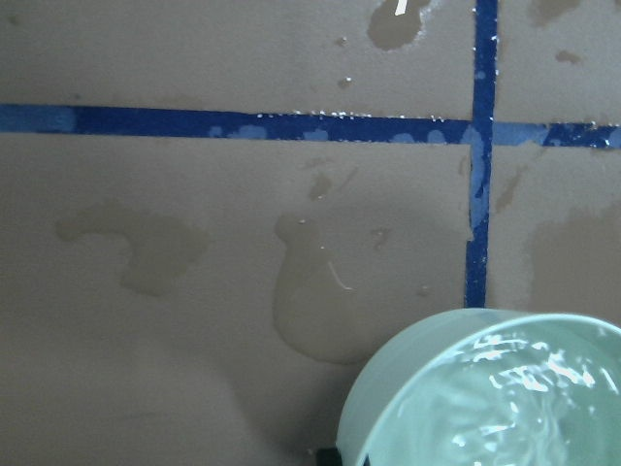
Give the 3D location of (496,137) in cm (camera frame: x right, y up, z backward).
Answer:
(7.8, 4.1, -19.1)

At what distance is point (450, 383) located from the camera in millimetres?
186

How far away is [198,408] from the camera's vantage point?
7.02 inches

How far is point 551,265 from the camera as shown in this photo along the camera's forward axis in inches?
7.96

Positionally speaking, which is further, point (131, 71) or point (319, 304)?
point (319, 304)

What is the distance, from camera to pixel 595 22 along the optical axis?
19.4 centimetres

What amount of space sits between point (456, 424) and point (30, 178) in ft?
0.622

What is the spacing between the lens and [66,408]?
6.64 inches

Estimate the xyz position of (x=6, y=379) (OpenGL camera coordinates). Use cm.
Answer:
(-11.1, -5.2, -16.3)

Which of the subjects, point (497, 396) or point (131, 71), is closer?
point (131, 71)

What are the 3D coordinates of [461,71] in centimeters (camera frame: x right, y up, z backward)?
(6.2, 6.7, -18.5)

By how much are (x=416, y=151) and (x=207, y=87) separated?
8.6 cm

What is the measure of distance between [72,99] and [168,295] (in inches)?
3.05

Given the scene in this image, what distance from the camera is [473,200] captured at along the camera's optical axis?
19.2 centimetres

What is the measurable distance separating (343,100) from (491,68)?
0.214 ft

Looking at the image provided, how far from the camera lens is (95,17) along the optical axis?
15.6cm

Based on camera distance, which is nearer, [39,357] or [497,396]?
[39,357]

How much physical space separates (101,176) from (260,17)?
0.082 meters

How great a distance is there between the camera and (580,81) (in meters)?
0.196

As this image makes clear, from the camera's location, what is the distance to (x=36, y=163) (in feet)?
0.517

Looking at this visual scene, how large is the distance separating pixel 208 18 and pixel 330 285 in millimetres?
111
